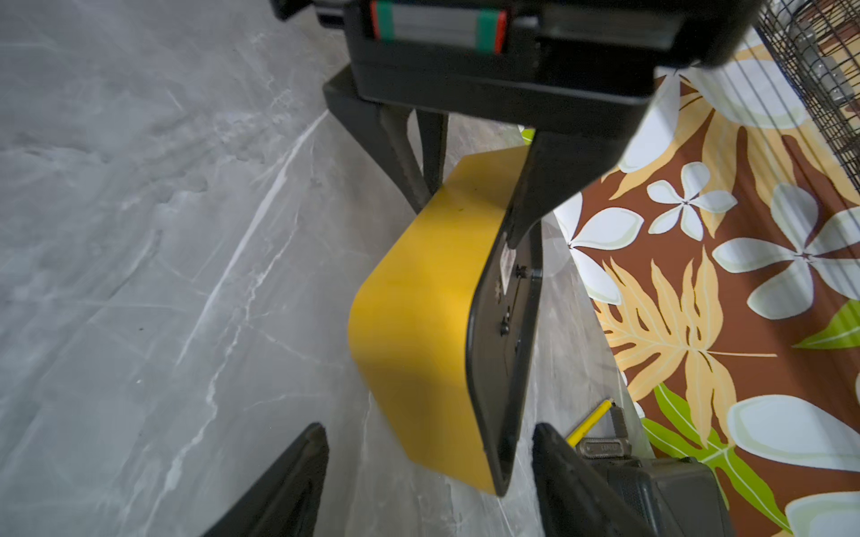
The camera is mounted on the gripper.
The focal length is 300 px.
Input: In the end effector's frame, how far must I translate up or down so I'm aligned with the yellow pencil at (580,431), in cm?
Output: down 20.1
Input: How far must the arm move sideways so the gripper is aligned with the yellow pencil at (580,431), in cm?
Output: right 16.0
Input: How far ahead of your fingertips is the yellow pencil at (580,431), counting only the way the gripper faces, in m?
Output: 0.153
